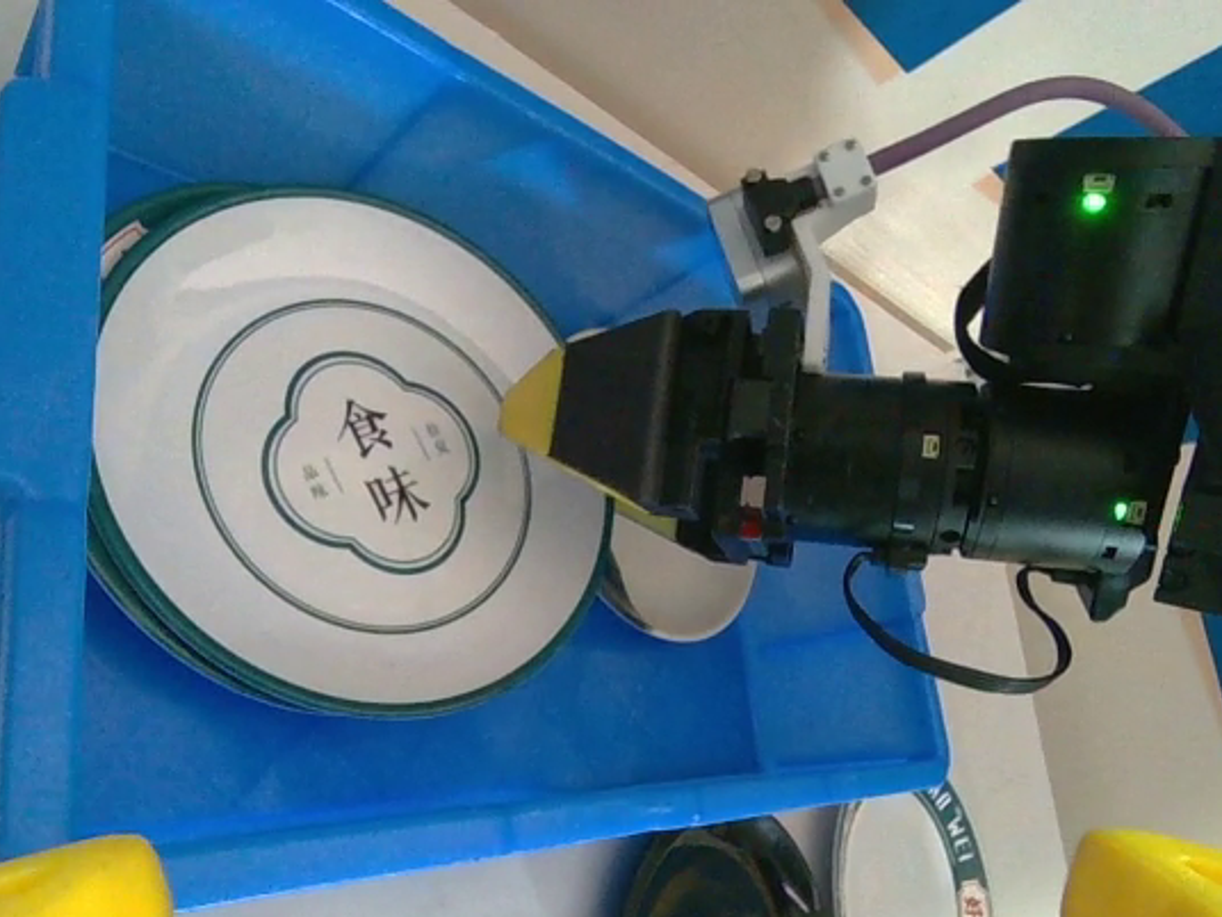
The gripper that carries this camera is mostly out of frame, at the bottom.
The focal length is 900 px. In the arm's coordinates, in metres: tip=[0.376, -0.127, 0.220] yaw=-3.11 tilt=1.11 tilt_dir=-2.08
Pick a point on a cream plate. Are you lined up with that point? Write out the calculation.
Cream plate: pixel (678, 598)
Where the gripper would land if lowered vertically: (192, 910)
Error right in the picture ≈ 0.236 m
Error up in the picture ≈ 0.145 m
Picture right, in the arm's axes = (cos(yaw), sin(yaw)) = (cos(-3.11), sin(-3.11)) = (-1.000, -0.032)
Picture up, in the arm's axes = (-sin(yaw), cos(yaw)) = (0.032, -1.000)
Move = error right × picture right + error up × picture up = 0.236 × (-1.000, -0.032) + 0.145 × (0.032, -1.000) = (-0.231, -0.153) m
Goal = tip + move = (0.376, -0.127) + (-0.231, -0.153) = (0.145, -0.280) m
Length of the move = √((-0.231)² + (-0.153)²) = 0.277 m
Lined up (within 0.02 m)? 0.277 ≥ 0.02, so no
